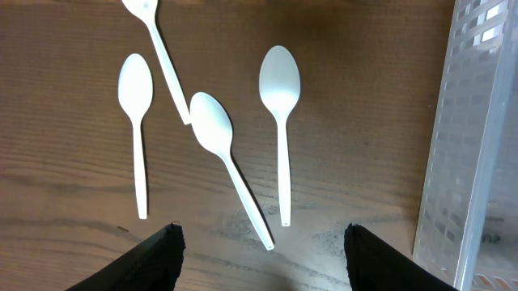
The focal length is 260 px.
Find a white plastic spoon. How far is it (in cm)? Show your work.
Pixel: (135, 80)
Edge pixels: (135, 54), (135, 191)
Apparent size = 191 - 54 = 137 px
Physical size ~ 14.0 cm
Depth = focal length * physical size / apparent size = 260 * 14.0 / 137 = 26.6 cm
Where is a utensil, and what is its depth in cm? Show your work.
Pixel: (279, 78)
Edge pixels: (279, 46), (279, 206)
Apparent size = 206 - 46 = 160 px
Physical size ~ 15.0 cm
Depth = focal length * physical size / apparent size = 260 * 15.0 / 160 = 24.4 cm
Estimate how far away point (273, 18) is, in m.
0.236
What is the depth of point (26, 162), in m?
0.293
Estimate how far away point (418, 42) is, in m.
0.222
